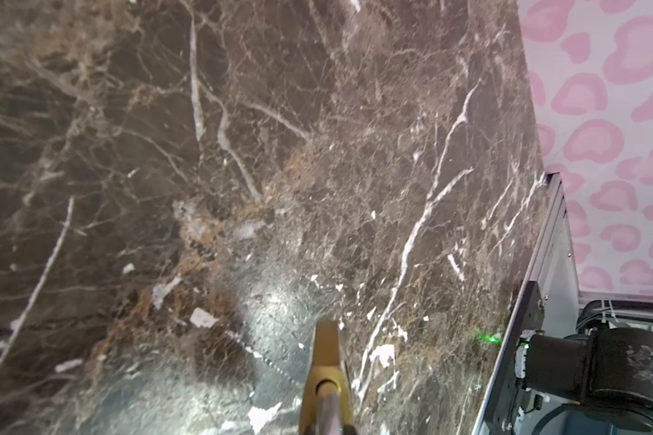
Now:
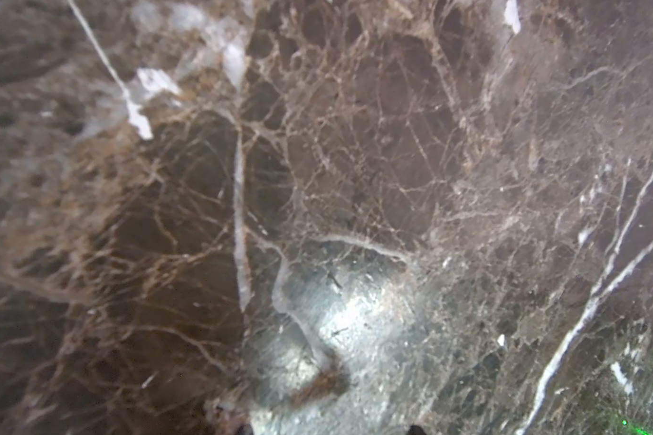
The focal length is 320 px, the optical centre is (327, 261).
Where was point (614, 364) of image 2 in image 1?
[449, 256]
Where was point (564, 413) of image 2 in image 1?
[422, 284]
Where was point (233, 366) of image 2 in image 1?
[192, 180]
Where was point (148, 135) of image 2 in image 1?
[133, 0]
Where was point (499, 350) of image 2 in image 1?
[372, 222]
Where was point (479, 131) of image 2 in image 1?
[343, 65]
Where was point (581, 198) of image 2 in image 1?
[411, 129]
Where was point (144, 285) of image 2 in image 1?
[129, 100]
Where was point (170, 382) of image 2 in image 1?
[147, 179]
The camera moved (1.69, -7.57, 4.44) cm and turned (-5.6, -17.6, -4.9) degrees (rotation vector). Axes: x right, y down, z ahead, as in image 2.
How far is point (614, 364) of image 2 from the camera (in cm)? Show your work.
Same point in image 1: (449, 256)
Lens distortion: small
Without the rotation = (449, 256) rotated by (5.6, 17.6, 4.9) degrees = (584, 238)
Shift in y = 238 - 364 = -126 px
Pixels from centre = 238 - 261 = -23 px
Depth = (focal length * move down - pixels from centre * move ahead) / shift = (320 * (-7.57) - (-23) * 4.44) / (-126) = (-2422.4 - (-102.12)) / (-126) = -2320.28 / (-126) = 18.4 cm
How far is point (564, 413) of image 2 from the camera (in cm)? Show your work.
Same point in image 1: (422, 284)
Lens distortion: small, but non-square pixels can throw off triangulation
Estimated depth ~ 17.7 cm
